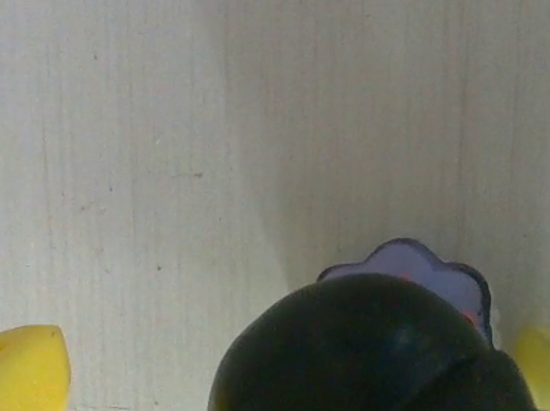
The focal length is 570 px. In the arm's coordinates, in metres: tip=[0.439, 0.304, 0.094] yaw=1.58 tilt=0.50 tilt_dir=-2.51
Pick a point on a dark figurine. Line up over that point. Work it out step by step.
Dark figurine: pixel (364, 384)
Going straight down, the gripper lands at: (289, 355)
Gap right in the picture ≈ 0.016 m
Gap up in the picture ≈ 0.010 m (as if seen from straight overhead; perspective puts the point's pixel below the landing spot)
Picture right, in the arm's axes = (cos(yaw), sin(yaw)) = (cos(1.58), sin(1.58)) = (-0.009, 1.000)
Picture up, in the arm's axes = (-sin(yaw), cos(yaw)) = (-1.000, -0.009)
Move = gap right * picture right + gap up * picture up = 0.016 * (-0.009, 1.000) + 0.010 * (-1.000, -0.009) = (-0.010, 0.016) m
Goal = tip + move = (0.439, 0.304) + (-0.010, 0.016) = (0.429, 0.320) m
Distance to move = sqrt((-0.010)^2 + 0.016^2) = 0.019 m
Lined up before the move (within 0.02 m)? 0.019 < 0.02, so yes
